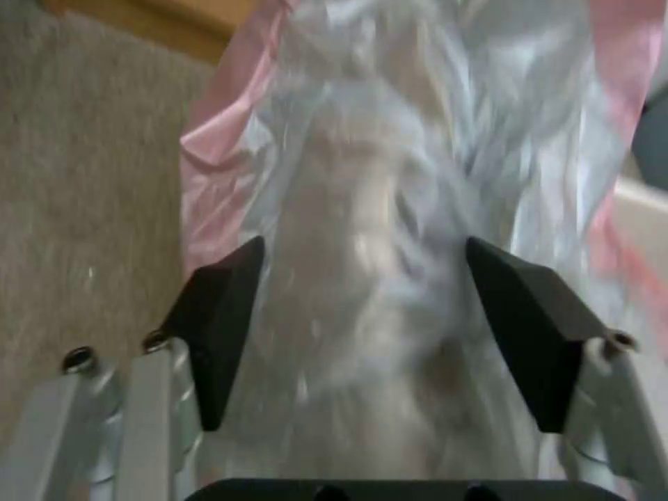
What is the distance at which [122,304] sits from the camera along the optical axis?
326 millimetres

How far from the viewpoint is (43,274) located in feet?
1.007

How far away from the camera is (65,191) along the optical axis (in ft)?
1.091

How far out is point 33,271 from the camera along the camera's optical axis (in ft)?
0.999

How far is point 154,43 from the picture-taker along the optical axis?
1.363 ft

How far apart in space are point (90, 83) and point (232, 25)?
0.162 metres

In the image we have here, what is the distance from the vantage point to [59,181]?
0.332m

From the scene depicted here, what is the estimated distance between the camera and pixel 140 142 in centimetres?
37.6

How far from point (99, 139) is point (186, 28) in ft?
0.458

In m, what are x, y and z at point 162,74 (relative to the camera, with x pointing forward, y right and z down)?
(0.411, -0.209, -0.161)

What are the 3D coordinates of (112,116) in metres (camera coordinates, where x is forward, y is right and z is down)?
(0.371, -0.244, -0.111)

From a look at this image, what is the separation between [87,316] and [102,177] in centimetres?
11.0

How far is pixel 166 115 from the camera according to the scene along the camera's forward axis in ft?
1.306

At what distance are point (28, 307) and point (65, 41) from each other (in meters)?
0.226

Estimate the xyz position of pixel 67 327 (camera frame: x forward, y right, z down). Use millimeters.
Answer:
(304, -240, 52)

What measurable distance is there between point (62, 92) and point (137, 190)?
10.9cm

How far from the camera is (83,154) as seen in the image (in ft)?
1.143
